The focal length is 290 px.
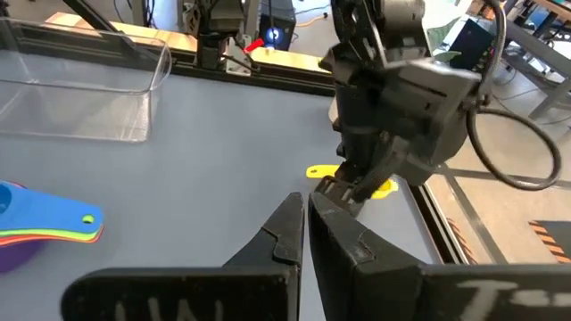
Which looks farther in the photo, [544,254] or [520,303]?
[544,254]

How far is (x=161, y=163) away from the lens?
41.5 centimetres

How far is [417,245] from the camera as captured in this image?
1.348 ft

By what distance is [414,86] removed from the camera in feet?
0.764

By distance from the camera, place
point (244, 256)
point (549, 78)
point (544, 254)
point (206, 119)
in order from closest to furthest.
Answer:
1. point (244, 256)
2. point (206, 119)
3. point (544, 254)
4. point (549, 78)

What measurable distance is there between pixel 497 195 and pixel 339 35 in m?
2.118

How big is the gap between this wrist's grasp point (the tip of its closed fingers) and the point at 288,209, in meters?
0.022

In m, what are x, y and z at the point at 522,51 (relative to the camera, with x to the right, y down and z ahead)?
(2.741, -1.261, 3.288)

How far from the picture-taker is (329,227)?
0.077 meters

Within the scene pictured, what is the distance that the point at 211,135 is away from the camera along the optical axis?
476mm

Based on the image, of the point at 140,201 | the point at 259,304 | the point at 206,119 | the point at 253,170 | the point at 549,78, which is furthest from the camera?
the point at 549,78

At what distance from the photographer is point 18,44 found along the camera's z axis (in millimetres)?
492

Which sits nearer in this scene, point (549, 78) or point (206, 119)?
point (206, 119)

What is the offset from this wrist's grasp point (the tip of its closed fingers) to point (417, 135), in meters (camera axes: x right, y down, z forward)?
(0.099, -0.040, 0.127)

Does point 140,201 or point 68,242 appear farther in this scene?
point 140,201

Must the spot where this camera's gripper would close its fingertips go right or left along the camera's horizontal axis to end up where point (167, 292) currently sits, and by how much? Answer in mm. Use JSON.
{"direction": "left", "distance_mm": 24}

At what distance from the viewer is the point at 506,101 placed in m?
3.001

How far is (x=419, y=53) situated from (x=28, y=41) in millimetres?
620

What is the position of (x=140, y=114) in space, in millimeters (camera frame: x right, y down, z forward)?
(-229, -76, 468)

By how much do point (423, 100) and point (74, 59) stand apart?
599 millimetres

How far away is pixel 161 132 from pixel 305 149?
0.236 meters

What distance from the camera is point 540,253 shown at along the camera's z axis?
158.7cm

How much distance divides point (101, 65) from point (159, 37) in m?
0.166

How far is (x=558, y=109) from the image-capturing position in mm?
3154

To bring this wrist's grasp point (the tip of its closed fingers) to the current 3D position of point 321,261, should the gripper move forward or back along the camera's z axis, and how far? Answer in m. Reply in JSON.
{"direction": "back", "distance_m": 0.024}

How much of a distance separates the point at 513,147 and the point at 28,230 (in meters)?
2.997

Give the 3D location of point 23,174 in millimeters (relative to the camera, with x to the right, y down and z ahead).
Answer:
(-321, 16, 358)
